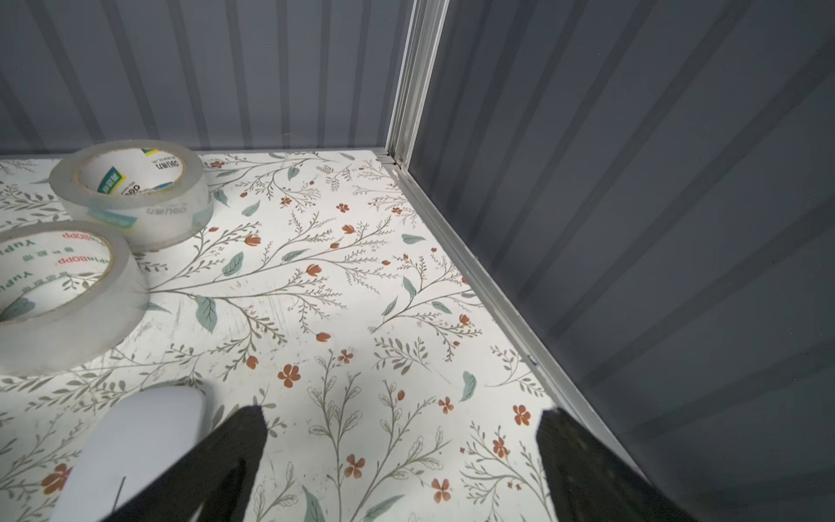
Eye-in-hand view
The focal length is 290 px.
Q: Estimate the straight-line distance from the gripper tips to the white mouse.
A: The distance separating the white mouse from the fingertips is 190 mm.
